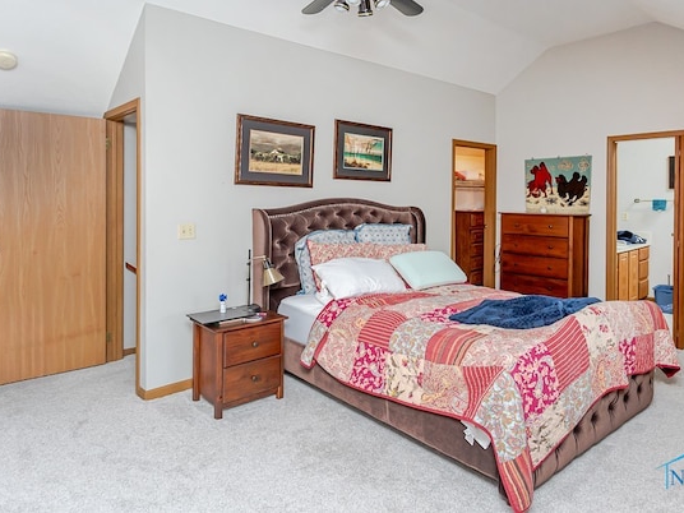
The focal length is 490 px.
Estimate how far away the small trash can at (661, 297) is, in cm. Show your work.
Endpoints: (664, 284), (665, 313)
True span ≈ 36.8 cm
Span in the image = √((665 − 664)² + (313 − 284)²) = 29 px
Distance from the camera = focal length × true span ÷ span in the image = 490 × 36.8 ÷ 29 = 621.8 cm
